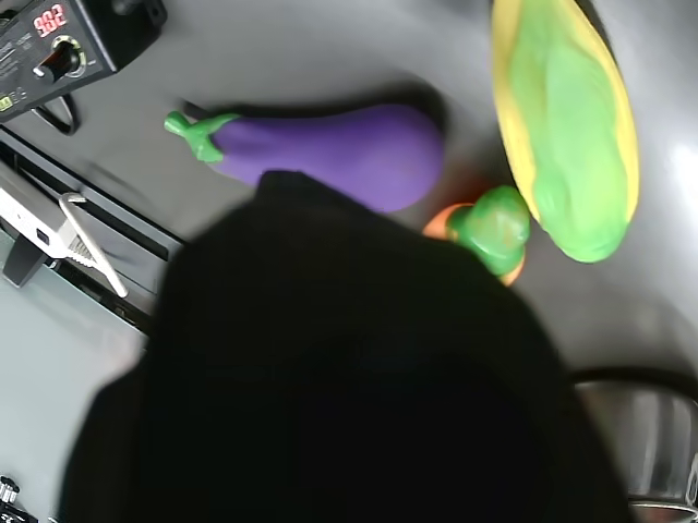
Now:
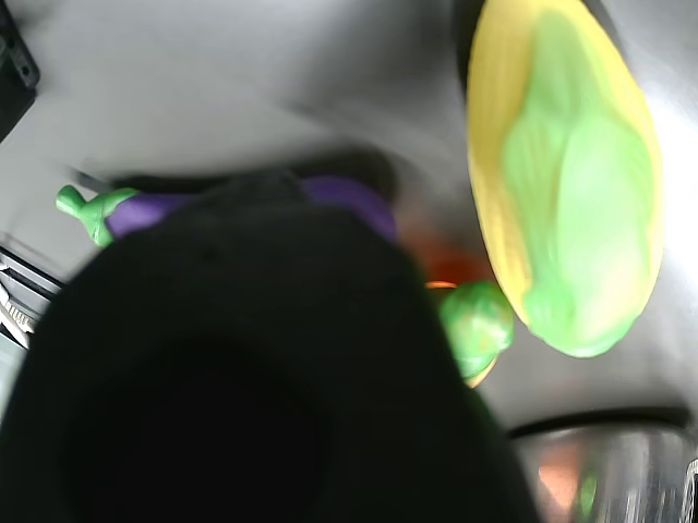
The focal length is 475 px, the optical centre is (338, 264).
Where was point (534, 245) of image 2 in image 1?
[534, 137]
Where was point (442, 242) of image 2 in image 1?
[478, 170]
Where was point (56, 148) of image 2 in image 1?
[168, 80]
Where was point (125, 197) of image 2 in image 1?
[230, 119]
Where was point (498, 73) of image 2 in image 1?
[505, 21]
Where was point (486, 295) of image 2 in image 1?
[508, 195]
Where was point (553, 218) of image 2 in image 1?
[543, 113]
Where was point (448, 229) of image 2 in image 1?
[483, 158]
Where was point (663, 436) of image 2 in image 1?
[674, 399]
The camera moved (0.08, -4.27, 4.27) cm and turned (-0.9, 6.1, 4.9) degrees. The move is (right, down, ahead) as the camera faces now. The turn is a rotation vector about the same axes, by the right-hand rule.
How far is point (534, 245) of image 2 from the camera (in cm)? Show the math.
In image 1: (534, 137)
Lens distortion: too large to triangulate
Depth by eye ≈ 9.6 cm
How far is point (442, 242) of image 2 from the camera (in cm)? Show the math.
In image 1: (478, 170)
Lens distortion: too large to triangulate
Depth by eye ≈ 16.7 cm
